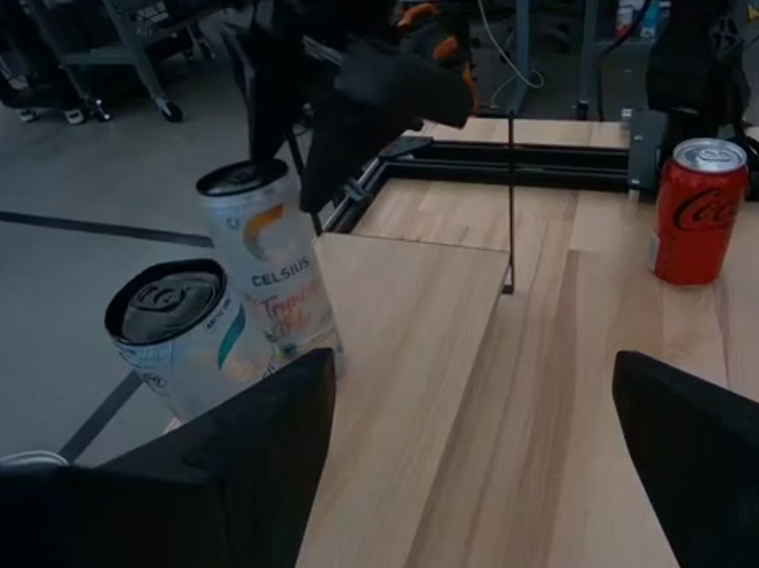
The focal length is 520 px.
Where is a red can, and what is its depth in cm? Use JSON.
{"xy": [703, 185], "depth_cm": 40.8}
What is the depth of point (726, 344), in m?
0.429
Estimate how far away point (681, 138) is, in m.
0.557
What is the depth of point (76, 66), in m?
3.411
